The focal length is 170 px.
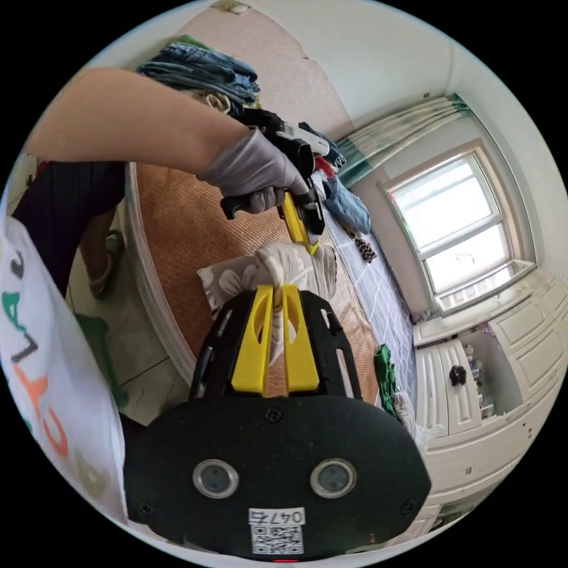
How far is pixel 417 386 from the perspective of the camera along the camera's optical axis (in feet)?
3.627

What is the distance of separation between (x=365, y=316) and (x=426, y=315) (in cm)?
180.9

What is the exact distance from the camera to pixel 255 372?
0.210 feet

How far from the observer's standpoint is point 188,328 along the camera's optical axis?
0.699 feet

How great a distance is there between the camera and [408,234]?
1648 mm

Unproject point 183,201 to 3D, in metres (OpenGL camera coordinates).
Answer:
(-0.189, 0.161, -0.246)

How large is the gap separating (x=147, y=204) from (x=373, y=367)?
0.906 metres

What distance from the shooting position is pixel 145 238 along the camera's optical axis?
19.4 centimetres

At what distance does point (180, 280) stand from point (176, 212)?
0.125 meters

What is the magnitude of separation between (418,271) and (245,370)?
95.66 inches

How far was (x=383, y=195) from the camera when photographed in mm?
1644

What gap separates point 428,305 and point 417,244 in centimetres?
84.7

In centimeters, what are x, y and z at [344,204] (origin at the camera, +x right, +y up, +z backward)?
(32.8, 48.4, -84.5)

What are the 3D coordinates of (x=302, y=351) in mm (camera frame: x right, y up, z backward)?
(7, -28, -73)

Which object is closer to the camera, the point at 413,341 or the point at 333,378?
the point at 333,378

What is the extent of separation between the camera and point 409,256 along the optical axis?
1751 millimetres

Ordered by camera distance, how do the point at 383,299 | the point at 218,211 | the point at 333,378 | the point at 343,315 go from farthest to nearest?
the point at 383,299, the point at 343,315, the point at 218,211, the point at 333,378

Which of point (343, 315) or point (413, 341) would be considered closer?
point (343, 315)

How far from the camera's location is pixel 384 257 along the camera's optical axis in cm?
187.0

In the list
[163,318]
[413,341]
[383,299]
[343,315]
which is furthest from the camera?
[413,341]

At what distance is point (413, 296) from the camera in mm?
1878

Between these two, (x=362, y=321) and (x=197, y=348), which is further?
(x=362, y=321)

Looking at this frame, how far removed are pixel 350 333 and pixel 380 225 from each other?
182.2 cm
